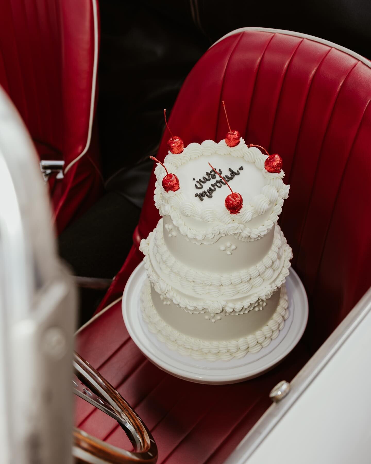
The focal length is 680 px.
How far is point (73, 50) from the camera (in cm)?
121.0
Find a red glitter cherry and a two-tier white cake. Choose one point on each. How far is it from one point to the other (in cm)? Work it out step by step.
Red glitter cherry: at (231, 198), depth ≈ 81.5 cm
Two-tier white cake: at (216, 255), depth ≈ 85.3 cm
Difference across the image ≈ 7.2 cm
Depth difference = 85.3 - 81.5 = 3.8 cm
Distance = √(difference across the image² + depth difference²) = √(7.2² + 3.8²) = 8.1 cm
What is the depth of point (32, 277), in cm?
44.5
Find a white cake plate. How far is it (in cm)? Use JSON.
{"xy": [219, 366], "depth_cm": 92.4}
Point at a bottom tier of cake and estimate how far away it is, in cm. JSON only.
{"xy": [217, 333], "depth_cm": 92.7}
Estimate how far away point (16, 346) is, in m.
0.449
